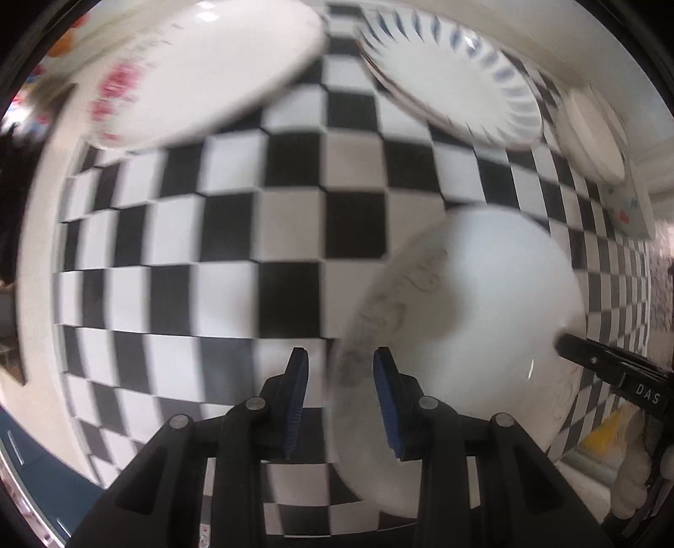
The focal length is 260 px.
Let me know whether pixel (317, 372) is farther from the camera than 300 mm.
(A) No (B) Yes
A
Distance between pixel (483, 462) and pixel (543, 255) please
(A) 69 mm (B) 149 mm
B
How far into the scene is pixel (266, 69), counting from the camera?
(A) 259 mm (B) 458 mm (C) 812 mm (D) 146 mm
D
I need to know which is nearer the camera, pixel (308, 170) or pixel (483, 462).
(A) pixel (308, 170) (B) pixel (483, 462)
B
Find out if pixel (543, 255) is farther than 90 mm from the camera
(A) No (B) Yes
B
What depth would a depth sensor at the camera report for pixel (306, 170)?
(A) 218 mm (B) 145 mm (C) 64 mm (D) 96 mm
B
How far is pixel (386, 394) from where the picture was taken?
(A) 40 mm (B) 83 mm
B
